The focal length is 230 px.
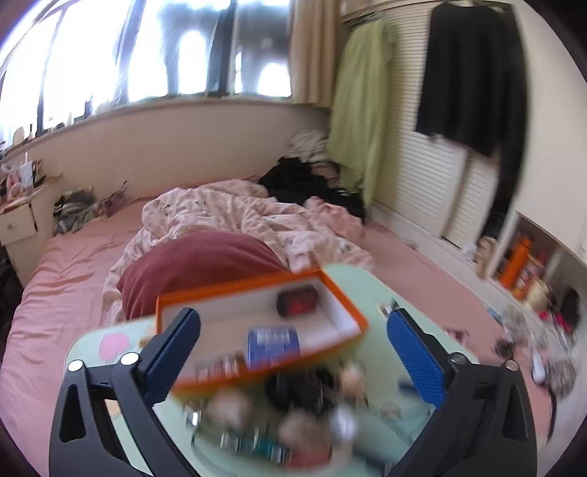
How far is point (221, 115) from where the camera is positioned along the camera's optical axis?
1.238 meters

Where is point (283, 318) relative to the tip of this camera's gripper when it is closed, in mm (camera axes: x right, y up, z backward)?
(-13, -72, -190)

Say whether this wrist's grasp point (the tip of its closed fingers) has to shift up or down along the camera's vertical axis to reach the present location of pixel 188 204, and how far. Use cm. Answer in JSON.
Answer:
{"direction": "up", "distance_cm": 17.0}

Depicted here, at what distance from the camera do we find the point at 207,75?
43.60 inches

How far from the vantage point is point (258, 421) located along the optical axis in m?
0.185

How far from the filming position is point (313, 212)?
88.2 centimetres

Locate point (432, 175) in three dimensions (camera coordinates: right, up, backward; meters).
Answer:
(0.666, 0.333, -0.891)

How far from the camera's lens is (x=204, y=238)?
0.416 meters

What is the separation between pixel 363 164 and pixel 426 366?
130.2 centimetres

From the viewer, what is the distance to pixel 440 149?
81.0 centimetres

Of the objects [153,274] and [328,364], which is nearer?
[328,364]

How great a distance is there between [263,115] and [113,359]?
5.099ft

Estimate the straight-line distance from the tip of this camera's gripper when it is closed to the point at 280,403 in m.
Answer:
0.135

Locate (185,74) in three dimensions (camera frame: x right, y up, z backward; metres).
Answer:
(-0.702, 1.122, -1.050)

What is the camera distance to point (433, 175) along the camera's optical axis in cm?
88.8

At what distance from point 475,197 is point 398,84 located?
70.6 centimetres

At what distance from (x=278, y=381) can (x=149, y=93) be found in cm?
167.3

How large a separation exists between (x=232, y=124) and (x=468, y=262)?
155.1 cm

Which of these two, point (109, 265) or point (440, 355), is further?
point (109, 265)

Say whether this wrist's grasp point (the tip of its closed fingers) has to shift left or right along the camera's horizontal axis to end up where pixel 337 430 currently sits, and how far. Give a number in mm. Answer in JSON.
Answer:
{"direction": "right", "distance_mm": 43}

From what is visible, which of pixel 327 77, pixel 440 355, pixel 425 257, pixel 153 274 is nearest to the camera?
pixel 440 355

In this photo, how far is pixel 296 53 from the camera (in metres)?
1.097

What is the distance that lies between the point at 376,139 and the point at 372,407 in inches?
47.22

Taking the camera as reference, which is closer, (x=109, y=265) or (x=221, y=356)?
(x=221, y=356)

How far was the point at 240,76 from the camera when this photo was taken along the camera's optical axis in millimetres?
1186

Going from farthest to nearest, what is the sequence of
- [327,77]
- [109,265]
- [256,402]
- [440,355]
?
[327,77], [109,265], [256,402], [440,355]

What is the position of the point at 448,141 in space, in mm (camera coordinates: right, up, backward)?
(702, 467, -756)
